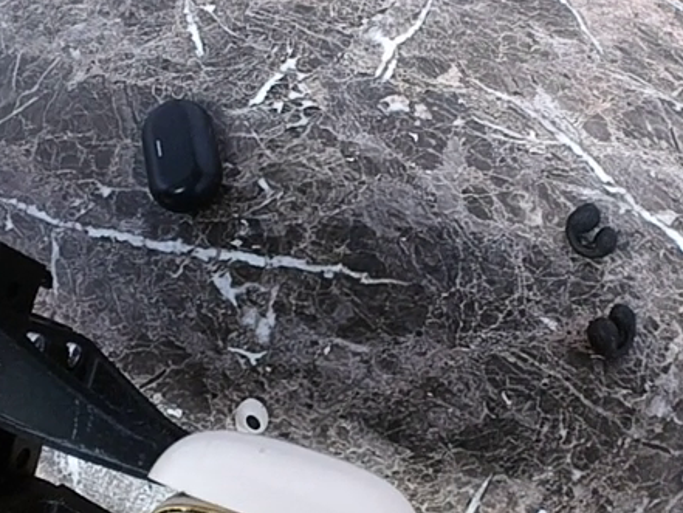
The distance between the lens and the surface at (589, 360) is 23cm.
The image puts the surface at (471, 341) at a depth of 23cm.
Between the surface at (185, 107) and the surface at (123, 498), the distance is 20cm.
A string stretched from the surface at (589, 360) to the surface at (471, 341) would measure 6cm.
